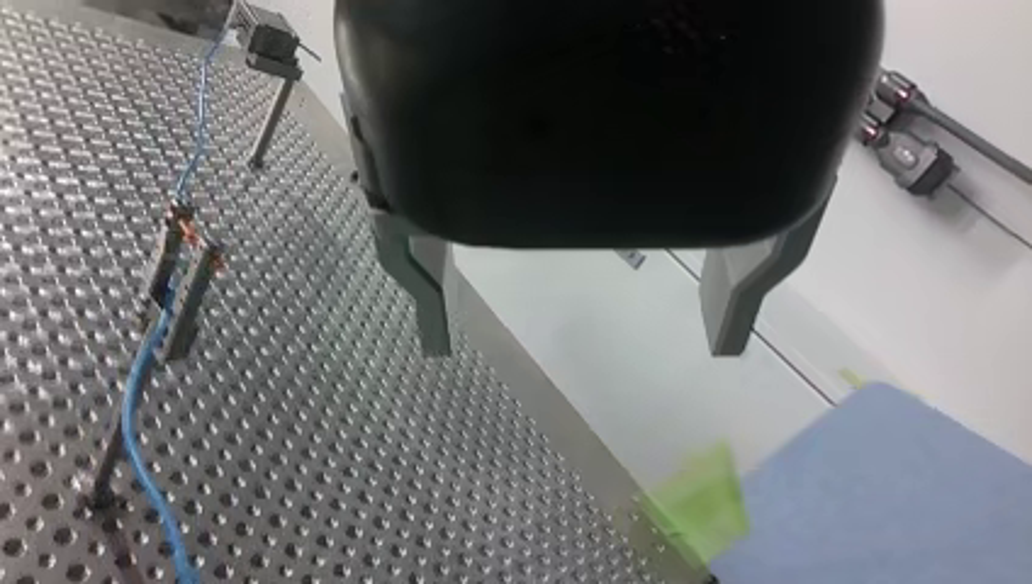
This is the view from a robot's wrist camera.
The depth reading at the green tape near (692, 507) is 61.8 centimetres.
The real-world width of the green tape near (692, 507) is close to 7.3 centimetres.
